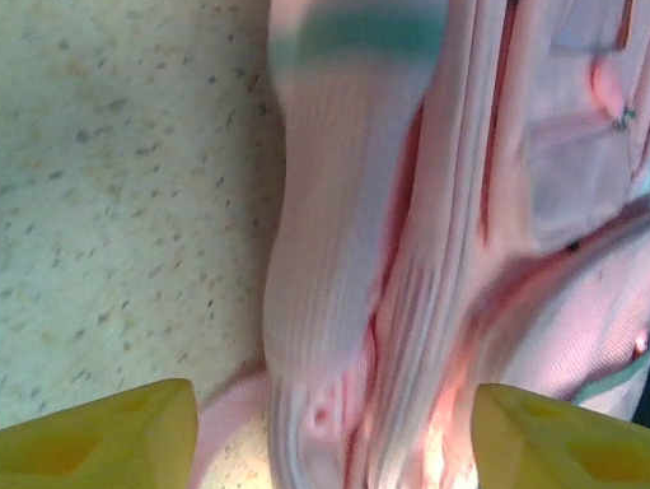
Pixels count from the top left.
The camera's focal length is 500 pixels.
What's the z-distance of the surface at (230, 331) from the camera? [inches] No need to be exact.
7 inches
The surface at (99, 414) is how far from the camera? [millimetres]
76 millimetres
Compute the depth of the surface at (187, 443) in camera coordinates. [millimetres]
91 millimetres
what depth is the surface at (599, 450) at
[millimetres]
71 millimetres
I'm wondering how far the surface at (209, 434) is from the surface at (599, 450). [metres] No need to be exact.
0.15 metres
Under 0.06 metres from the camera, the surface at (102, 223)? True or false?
False
